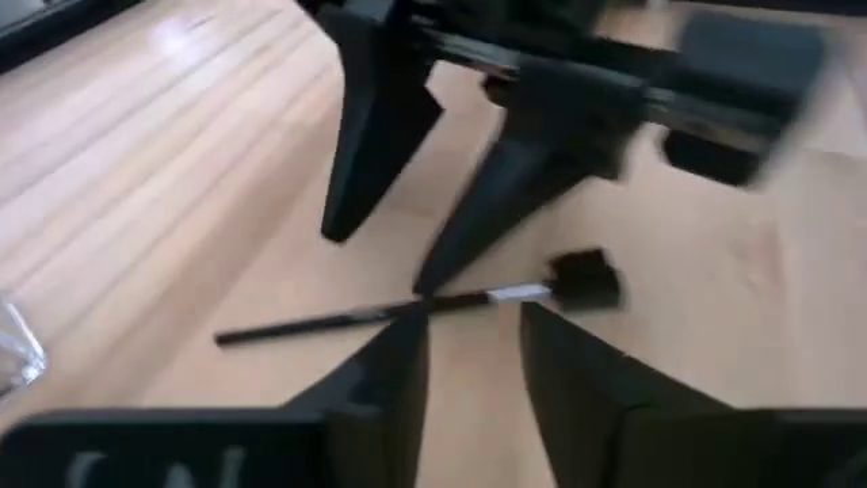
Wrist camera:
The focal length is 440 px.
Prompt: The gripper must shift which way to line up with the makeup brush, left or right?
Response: right

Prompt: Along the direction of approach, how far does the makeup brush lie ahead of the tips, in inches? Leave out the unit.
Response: 2.2

